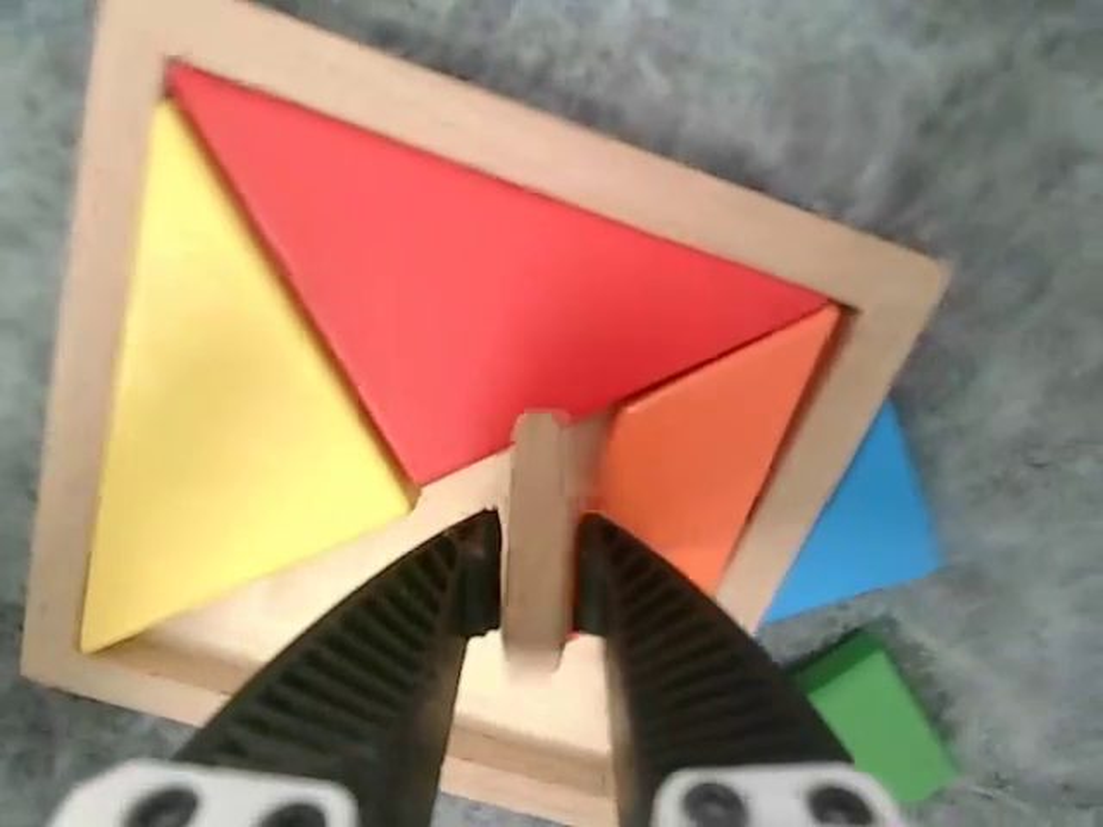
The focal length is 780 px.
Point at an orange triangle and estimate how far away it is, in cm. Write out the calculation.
Position in the image: (700, 448)
Endpoints: (646, 392), (778, 455)
Span in pixels = sqrt((778 - 646)^2 + (455 - 392)^2) = 146 px
Real span: about 2.3 cm
Distance = focal length * real span / span in pixels = 780 * 2.3 / 146 = 12.3 cm
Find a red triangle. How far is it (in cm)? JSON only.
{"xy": [481, 274], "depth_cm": 11.4}
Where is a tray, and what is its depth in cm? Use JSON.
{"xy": [516, 130], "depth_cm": 10.7}
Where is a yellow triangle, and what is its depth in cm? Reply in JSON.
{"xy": [209, 395], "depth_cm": 12.3}
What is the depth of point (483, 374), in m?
0.12
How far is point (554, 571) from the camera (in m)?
0.11
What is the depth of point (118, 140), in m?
0.11
